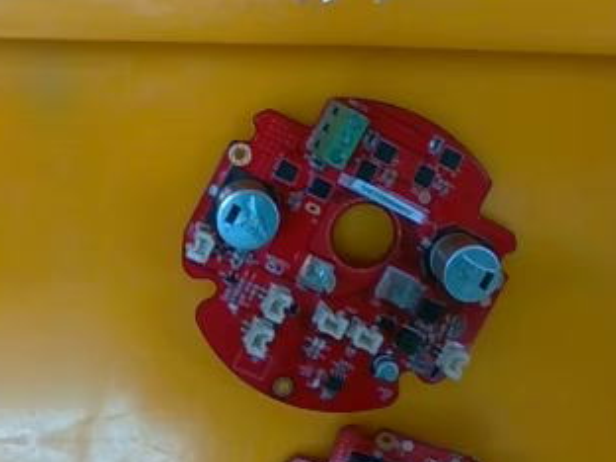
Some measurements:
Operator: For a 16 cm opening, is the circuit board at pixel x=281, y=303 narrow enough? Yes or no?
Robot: Yes
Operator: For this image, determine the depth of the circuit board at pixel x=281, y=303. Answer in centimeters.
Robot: 21.4 cm
